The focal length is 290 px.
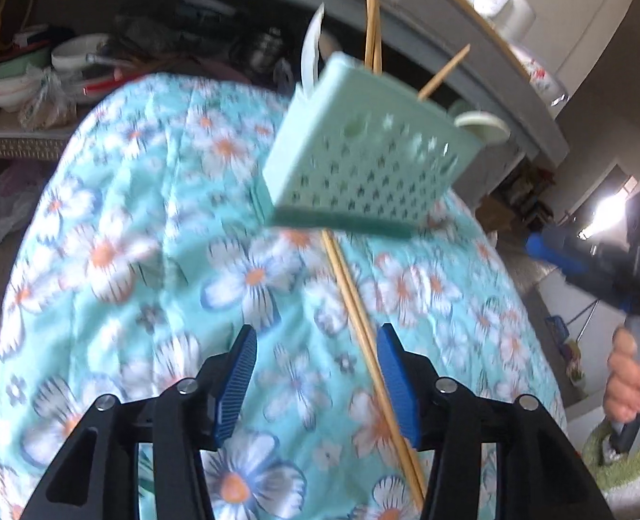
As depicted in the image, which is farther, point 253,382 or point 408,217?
point 408,217

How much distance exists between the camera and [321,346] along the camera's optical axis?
188 mm

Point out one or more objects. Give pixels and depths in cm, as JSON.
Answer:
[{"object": "pale green perforated utensil holder", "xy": [363, 166], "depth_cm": 22.2}, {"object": "flower-patterned cloth", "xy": [136, 252], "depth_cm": 15.1}, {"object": "white spoon", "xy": [310, 48], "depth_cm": 15.2}]

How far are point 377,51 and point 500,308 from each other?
0.32 meters

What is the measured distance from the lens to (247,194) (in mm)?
248

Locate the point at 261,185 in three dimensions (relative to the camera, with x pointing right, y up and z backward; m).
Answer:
(-0.051, 0.065, -0.246)

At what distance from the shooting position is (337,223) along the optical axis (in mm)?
263

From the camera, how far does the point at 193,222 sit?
0.19m

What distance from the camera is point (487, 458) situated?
0.583 ft

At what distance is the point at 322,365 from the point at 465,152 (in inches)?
9.08

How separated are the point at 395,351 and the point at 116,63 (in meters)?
0.60

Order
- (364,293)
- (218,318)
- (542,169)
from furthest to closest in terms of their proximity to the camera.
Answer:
1. (542,169)
2. (364,293)
3. (218,318)

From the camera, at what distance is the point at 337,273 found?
0.23m

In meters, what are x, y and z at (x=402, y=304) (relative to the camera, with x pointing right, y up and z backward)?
(0.073, -0.039, -0.249)

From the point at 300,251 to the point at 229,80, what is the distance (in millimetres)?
509

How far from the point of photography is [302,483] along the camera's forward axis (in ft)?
0.40

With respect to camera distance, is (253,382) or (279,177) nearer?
(253,382)

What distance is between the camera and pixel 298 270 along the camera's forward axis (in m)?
0.21
